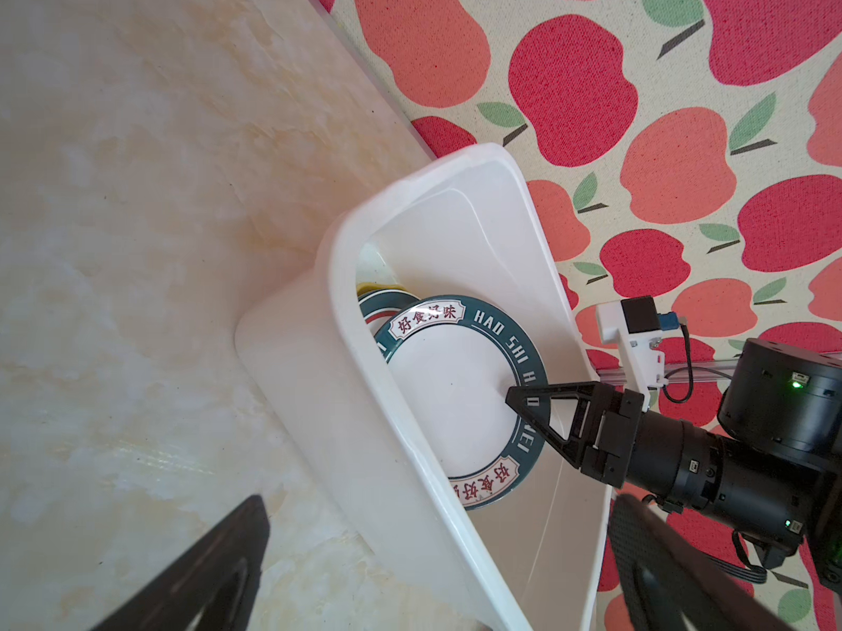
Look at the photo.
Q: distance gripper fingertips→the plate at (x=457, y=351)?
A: 0.223 metres.
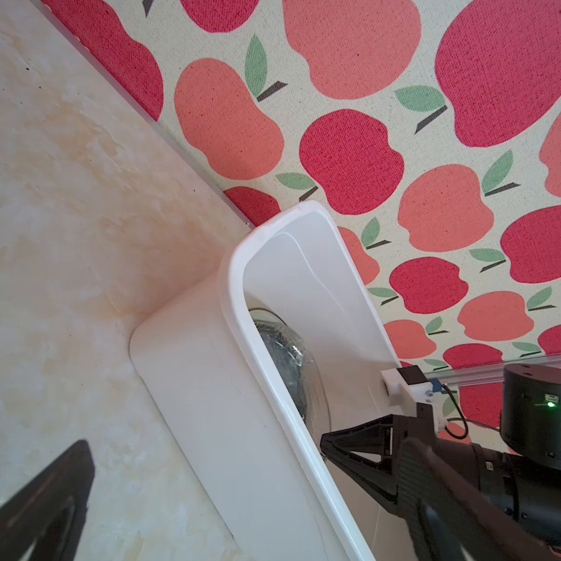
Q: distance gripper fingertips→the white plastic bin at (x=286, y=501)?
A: 0.208 metres.
